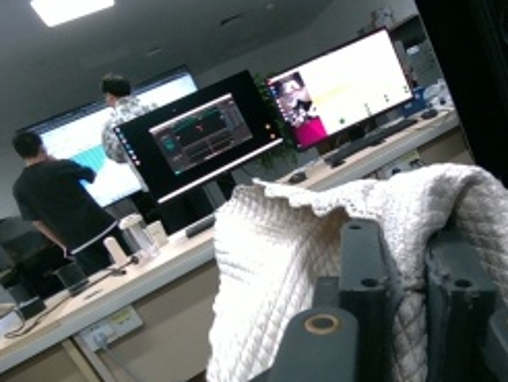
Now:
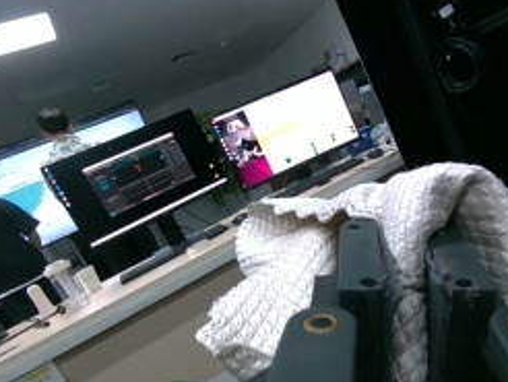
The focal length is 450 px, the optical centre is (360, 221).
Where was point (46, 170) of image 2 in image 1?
[117, 130]
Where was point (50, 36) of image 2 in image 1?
[108, 2]
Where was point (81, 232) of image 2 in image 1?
[148, 189]
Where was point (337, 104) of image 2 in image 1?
[390, 65]
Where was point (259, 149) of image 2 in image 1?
[314, 110]
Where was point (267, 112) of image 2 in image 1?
[320, 73]
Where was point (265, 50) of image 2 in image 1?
[312, 12]
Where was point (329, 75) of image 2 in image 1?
[382, 35]
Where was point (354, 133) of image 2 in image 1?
[407, 93]
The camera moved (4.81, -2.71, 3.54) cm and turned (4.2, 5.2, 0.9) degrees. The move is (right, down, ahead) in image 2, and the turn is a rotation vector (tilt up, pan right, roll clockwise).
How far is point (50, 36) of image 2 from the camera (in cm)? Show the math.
Match in image 1: (108, 2)
Lens distortion: small
Corrected for the turn = (108, 2) rotated by (-4.2, -5.2, -0.9) degrees = (58, 35)
Shift in x = 58 - 50 = 8 px, too small to triangulate
Depth ≈ 371.7 cm
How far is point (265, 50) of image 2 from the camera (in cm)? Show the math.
Match in image 1: (312, 12)
Lens distortion: small
Corrected for the turn = (312, 12) rotated by (-4.2, -5.2, -0.9) degrees = (269, 49)
Shift in x = 269 - 265 = 4 px, too small to triangulate
Depth ≈ 576.3 cm
